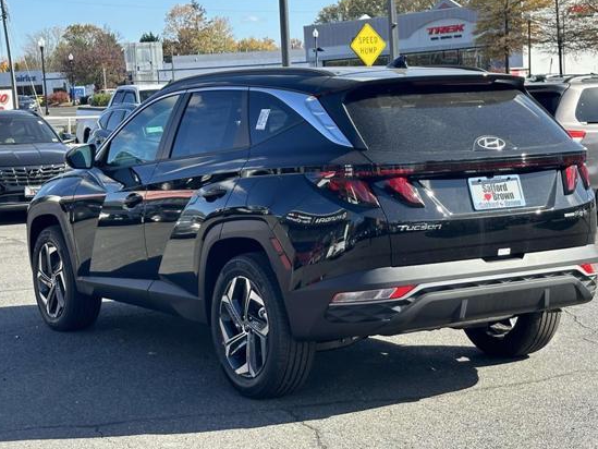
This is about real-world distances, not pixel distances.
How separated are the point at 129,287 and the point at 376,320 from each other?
2257 millimetres

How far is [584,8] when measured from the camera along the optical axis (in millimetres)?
43373

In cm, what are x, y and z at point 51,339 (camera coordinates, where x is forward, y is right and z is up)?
(753, -187, -87)

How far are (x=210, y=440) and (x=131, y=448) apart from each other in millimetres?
397

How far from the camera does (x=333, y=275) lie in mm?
5007

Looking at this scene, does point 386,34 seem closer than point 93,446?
No

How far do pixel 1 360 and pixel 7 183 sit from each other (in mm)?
8942

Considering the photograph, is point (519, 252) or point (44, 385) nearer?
point (519, 252)

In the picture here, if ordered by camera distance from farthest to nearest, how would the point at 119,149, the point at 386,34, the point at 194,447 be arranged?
the point at 386,34
the point at 119,149
the point at 194,447

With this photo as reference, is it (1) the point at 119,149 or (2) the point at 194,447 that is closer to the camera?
(2) the point at 194,447

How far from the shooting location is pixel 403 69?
19.5 ft

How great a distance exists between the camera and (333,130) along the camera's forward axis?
5.20 metres

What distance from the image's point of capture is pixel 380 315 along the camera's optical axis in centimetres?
501

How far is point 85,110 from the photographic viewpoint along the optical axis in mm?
30907

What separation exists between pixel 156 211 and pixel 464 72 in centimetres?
212

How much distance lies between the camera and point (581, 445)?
15.6ft

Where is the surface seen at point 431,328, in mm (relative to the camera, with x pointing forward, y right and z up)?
(5270, 704, -551)

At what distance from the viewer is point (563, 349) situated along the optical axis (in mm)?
6625

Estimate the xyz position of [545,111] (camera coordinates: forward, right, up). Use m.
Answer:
(5.80, 1.44, 0.66)

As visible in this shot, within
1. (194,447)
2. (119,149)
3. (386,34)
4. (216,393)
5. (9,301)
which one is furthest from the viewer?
(386,34)

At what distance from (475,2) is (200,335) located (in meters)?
49.6

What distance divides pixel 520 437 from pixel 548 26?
48601 mm

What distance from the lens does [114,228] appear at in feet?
22.5
